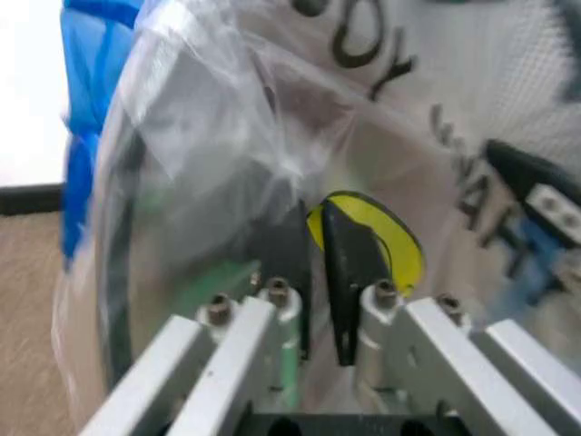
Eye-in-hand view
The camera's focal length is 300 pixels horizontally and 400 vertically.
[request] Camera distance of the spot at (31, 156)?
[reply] Roughly 18.6 in from the viewpoint.
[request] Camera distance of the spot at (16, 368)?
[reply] Roughly 16.6 in from the viewpoint.
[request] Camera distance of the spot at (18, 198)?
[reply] Roughly 20.3 in from the viewpoint.
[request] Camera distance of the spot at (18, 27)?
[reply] Roughly 14.4 in from the viewpoint.
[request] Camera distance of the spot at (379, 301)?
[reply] Roughly 3.6 in from the viewpoint.
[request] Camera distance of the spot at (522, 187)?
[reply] Roughly 6.6 in from the viewpoint.
